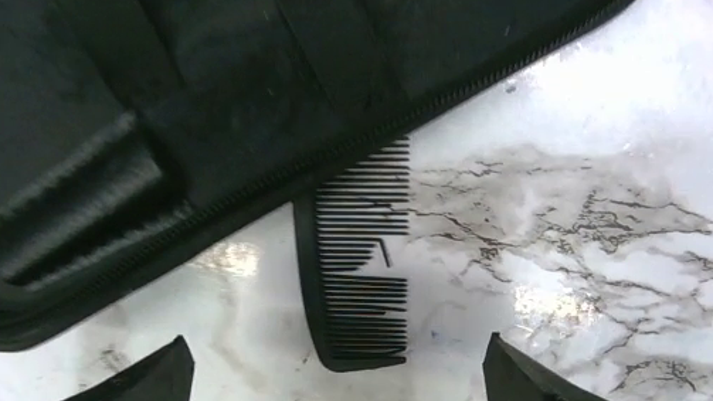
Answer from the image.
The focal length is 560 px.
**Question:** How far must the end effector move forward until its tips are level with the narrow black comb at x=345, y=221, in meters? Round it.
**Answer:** The narrow black comb at x=345, y=221 is 0.05 meters ahead.

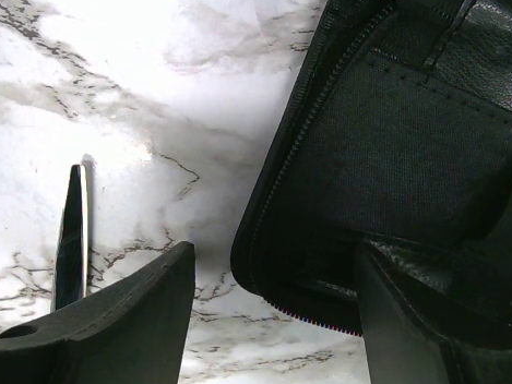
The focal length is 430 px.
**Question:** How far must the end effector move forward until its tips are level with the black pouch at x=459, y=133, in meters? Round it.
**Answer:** The black pouch at x=459, y=133 is 0.02 meters ahead.

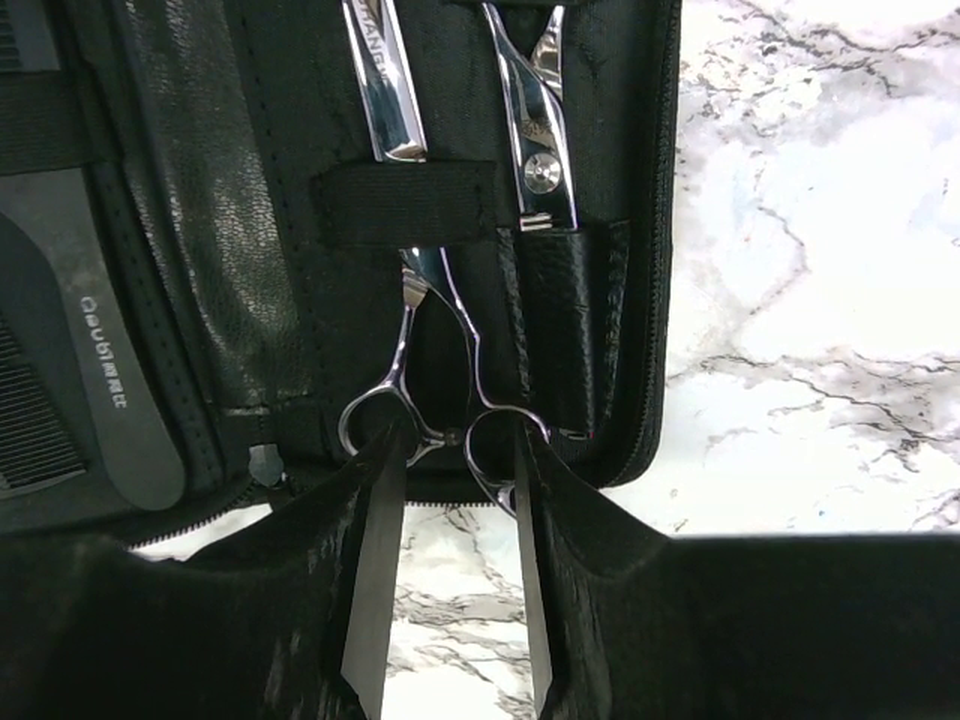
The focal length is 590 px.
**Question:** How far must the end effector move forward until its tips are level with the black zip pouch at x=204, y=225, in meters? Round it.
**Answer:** The black zip pouch at x=204, y=225 is 0.03 meters ahead.

